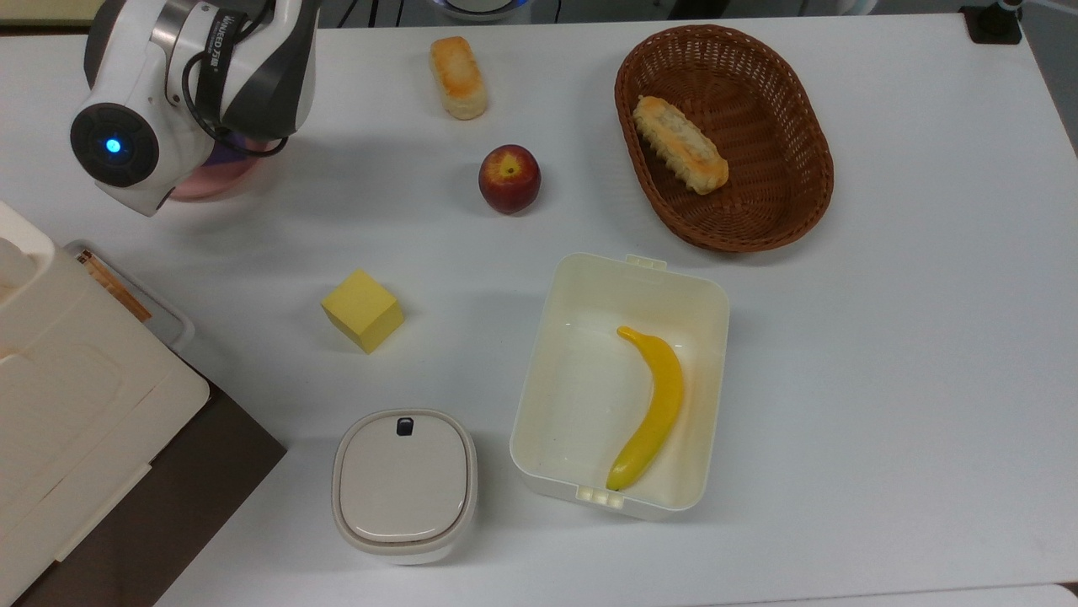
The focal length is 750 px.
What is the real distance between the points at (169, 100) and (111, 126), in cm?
6.8
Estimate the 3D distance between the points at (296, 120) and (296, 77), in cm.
4.0
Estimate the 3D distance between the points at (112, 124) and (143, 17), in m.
0.095
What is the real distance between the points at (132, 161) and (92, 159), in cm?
3.1
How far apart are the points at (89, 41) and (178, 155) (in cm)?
11.5
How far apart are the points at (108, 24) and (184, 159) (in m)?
0.121
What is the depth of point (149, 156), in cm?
62.3
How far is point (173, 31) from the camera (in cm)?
62.9
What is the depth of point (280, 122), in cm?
67.6
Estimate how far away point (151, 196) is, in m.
0.768
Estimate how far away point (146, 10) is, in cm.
62.4
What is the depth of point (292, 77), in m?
0.661
